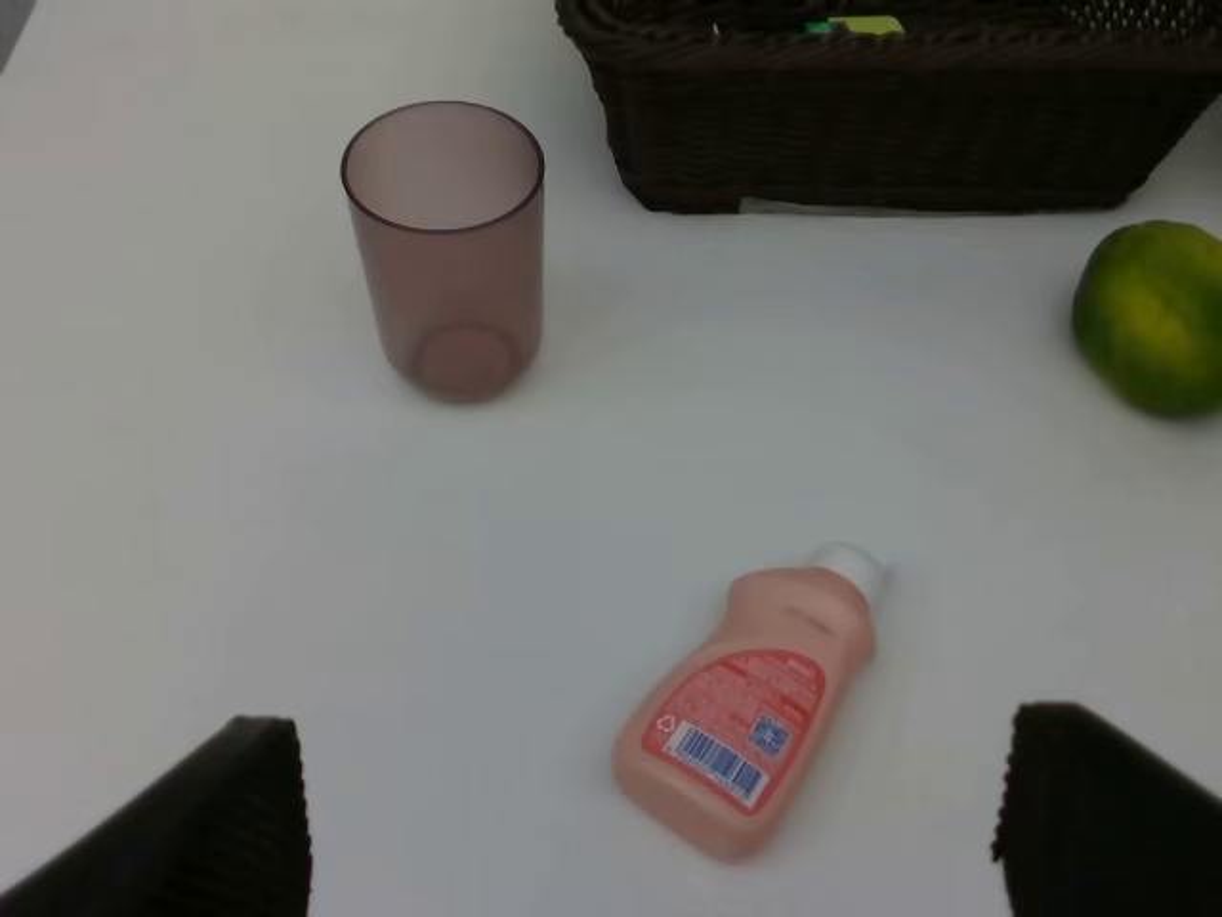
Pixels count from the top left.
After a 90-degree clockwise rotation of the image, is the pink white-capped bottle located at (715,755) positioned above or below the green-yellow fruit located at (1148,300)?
above
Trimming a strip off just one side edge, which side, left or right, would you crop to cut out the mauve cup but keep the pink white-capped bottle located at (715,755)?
left
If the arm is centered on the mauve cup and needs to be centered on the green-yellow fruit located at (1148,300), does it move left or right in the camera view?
right
